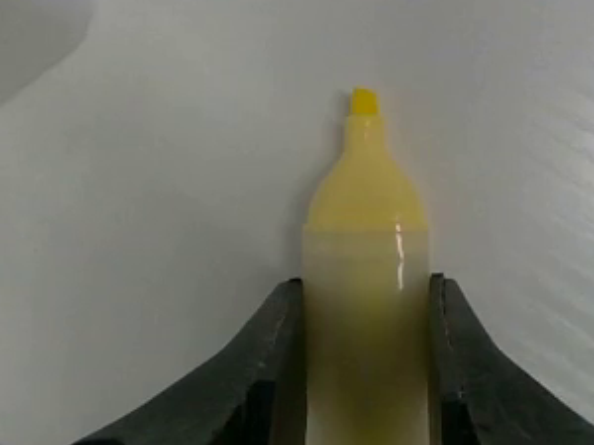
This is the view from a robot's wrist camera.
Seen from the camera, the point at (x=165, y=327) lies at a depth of 6.3 inches.
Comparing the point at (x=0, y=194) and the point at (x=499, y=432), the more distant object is the point at (x=0, y=194).
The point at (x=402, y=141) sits 5.9 inches from the camera.
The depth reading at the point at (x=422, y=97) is 5.9 inches.
